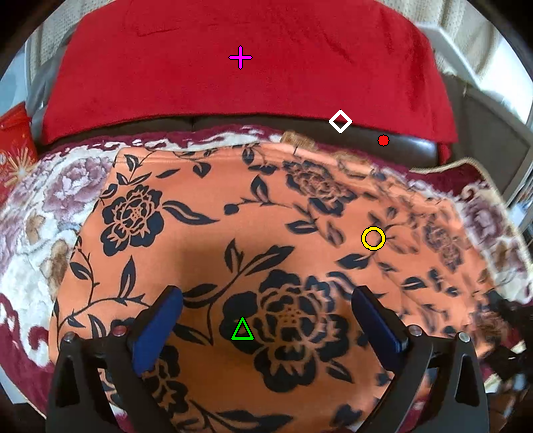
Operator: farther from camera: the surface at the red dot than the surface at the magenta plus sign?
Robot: yes
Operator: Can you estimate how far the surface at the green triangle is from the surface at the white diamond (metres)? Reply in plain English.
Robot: Somewhere around 0.405 metres.
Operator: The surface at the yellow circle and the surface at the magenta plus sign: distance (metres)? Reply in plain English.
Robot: Just about 0.414 metres.
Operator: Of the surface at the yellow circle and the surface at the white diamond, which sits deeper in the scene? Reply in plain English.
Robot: It would be the surface at the white diamond.
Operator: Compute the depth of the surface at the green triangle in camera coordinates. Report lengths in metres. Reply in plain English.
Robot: 0.103 metres from the camera.
